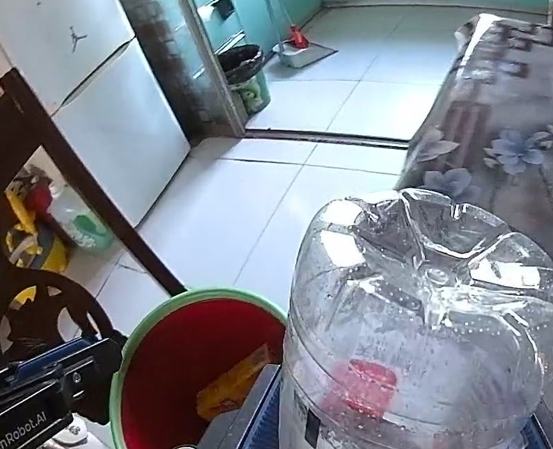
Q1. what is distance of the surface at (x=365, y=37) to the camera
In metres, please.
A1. approximately 2.19m

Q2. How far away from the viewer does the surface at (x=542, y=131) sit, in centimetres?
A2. approximately 36cm

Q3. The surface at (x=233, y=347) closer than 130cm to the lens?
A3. yes

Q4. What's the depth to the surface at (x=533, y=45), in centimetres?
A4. approximately 47cm

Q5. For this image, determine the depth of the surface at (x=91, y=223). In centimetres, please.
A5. approximately 166cm

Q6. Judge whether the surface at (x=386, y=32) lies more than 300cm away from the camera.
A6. no

